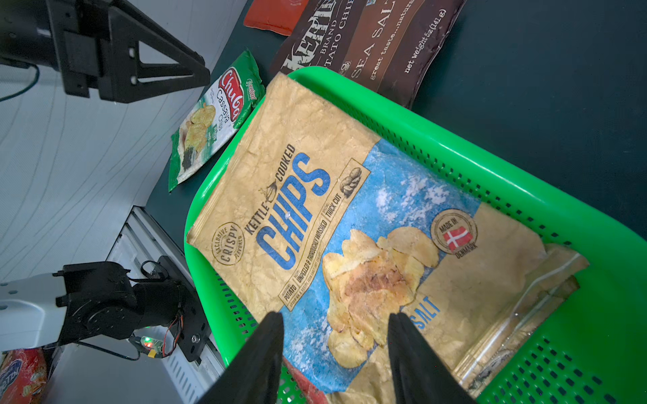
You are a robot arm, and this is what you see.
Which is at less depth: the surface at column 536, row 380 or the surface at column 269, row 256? The surface at column 536, row 380.
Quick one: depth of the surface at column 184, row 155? 51.4cm.
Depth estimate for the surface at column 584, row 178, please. 20.9cm.
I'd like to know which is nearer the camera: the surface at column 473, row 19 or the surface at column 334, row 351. The surface at column 334, row 351.
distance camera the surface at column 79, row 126 45.8cm.
